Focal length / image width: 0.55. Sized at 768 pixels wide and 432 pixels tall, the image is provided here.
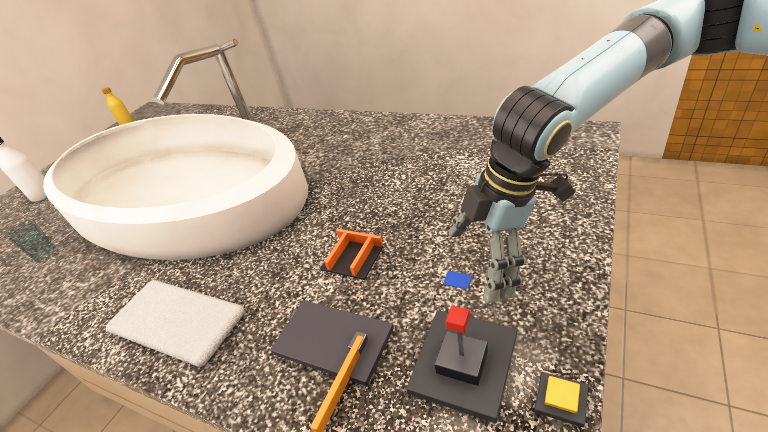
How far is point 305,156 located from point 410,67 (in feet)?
4.867

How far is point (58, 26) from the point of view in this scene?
1.761 metres

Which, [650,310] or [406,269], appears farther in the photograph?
[650,310]

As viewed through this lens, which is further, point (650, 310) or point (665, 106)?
point (665, 106)

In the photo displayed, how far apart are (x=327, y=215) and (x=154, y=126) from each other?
76.6 centimetres

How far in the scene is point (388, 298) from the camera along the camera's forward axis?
33.38 inches

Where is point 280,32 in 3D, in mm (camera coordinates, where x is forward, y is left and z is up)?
(2767, 670, 1188)

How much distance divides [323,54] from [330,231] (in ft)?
6.694

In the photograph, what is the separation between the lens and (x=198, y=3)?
2346mm

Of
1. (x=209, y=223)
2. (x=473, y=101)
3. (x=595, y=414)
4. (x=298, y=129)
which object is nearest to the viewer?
(x=595, y=414)

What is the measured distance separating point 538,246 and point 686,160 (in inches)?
76.33

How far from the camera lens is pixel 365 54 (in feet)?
8.616

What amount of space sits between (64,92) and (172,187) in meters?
0.976

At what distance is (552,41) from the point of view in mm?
2155

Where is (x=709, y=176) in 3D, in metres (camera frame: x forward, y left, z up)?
(2.158, -1.644, 0.199)

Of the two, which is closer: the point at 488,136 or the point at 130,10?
the point at 488,136

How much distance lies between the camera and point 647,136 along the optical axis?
2.276m

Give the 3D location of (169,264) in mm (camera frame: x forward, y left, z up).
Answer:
(1046, 525, -119)

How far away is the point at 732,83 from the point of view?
196.8 cm

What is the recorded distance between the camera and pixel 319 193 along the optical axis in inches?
45.68

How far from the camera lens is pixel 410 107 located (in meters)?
2.749

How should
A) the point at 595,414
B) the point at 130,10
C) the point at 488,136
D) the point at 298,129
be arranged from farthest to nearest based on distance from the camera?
the point at 130,10 > the point at 298,129 > the point at 488,136 > the point at 595,414

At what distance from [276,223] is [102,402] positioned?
1411 millimetres
